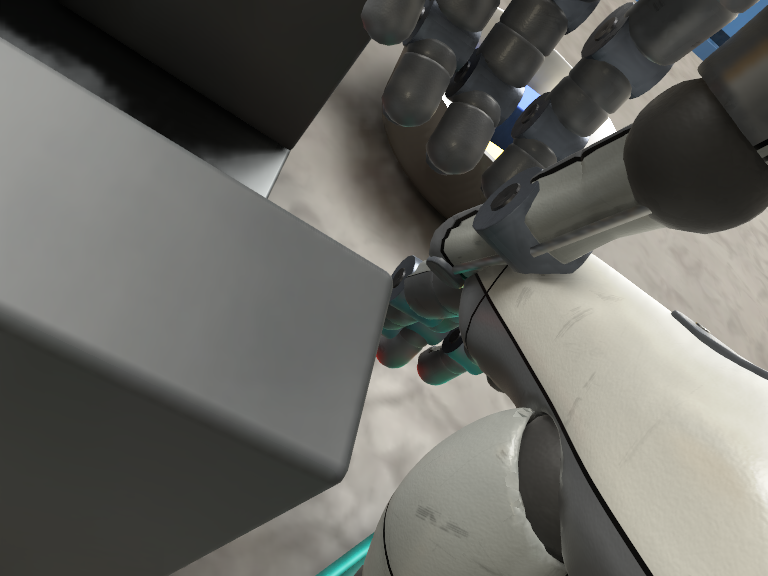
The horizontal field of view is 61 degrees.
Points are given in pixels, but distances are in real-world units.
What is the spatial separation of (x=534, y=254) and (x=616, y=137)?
0.024m

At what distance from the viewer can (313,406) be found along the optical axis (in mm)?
67

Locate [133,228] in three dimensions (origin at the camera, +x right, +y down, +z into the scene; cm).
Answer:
(-2.5, -0.6, 6.5)

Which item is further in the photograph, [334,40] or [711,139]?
[334,40]

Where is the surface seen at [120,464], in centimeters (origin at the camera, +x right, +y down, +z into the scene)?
(-2.9, 2.0, 7.2)

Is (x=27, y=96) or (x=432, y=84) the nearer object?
(x=27, y=96)

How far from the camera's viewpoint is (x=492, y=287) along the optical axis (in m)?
0.127

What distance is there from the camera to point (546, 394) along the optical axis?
0.100m

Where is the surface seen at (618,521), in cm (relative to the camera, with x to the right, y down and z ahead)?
(2.8, 2.8, 7.7)

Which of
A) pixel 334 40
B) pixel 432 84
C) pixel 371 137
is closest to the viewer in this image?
pixel 432 84

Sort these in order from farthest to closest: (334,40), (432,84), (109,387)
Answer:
(334,40)
(432,84)
(109,387)

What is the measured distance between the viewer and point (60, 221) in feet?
0.200

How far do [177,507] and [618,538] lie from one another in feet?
0.173

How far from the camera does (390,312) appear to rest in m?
0.191

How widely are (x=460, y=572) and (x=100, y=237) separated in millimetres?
71

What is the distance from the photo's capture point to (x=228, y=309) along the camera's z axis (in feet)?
0.219

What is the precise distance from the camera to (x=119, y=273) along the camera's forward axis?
0.203ft

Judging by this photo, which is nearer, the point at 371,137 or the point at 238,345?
the point at 238,345

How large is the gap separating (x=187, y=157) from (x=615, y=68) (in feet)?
0.374

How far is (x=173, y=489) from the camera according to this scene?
74 mm

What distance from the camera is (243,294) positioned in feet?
0.225

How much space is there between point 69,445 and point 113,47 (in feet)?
0.819
